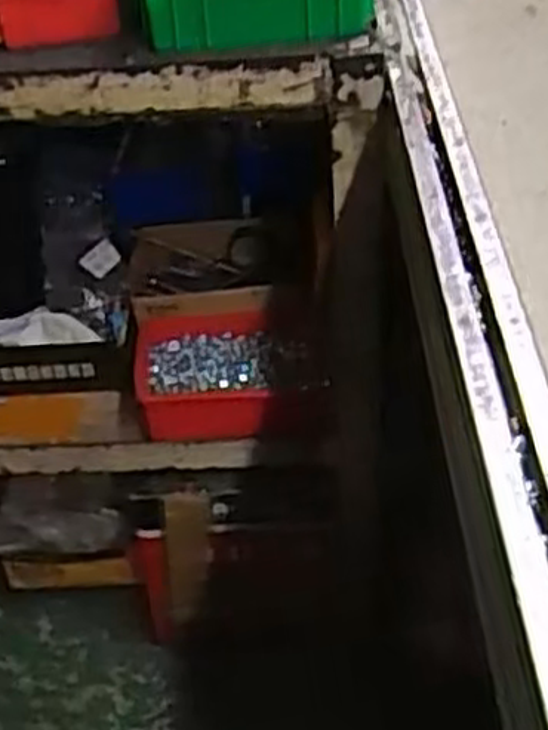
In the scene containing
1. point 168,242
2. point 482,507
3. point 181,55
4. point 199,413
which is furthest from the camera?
point 168,242

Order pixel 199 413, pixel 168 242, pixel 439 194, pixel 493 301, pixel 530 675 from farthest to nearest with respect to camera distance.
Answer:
pixel 168 242
pixel 199 413
pixel 439 194
pixel 493 301
pixel 530 675

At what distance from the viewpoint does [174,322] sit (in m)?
1.05

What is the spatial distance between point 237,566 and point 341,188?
477 mm

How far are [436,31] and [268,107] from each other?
143 mm

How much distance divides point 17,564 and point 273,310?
0.43 m

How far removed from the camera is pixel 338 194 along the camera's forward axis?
2.571 ft

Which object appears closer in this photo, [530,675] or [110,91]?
[530,675]

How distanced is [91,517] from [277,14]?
0.64 meters

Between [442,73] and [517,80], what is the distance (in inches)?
2.05

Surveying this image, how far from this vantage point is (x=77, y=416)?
1029mm

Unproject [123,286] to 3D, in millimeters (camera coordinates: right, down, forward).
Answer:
(-165, -86, 1095)

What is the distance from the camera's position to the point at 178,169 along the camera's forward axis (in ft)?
3.90

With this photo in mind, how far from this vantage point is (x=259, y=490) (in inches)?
40.44

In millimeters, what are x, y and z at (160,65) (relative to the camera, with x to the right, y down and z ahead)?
(-82, -219, 716)

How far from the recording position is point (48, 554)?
3.809 feet

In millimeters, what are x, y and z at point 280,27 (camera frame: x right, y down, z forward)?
(6, -259, 756)

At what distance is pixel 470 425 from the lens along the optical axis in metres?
0.48

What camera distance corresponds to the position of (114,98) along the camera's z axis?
28.43 inches

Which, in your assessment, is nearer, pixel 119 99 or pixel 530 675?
pixel 530 675

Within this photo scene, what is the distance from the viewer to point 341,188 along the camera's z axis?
780 millimetres

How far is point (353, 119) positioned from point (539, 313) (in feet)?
0.86

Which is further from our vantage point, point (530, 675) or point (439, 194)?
point (439, 194)
